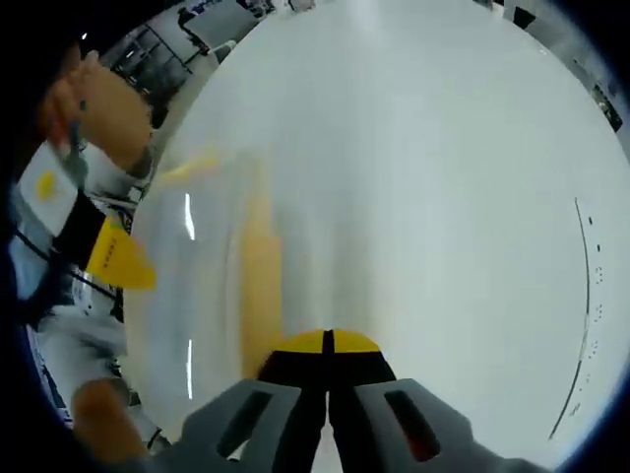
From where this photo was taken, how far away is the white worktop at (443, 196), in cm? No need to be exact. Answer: About 14 cm
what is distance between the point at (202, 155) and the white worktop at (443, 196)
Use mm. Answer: About 288 mm
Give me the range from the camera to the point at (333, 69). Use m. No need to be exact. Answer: About 0.21 m
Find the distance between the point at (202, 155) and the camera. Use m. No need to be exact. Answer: About 0.23 m
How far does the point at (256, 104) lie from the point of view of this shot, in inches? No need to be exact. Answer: About 9 in
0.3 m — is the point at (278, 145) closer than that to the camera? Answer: Yes
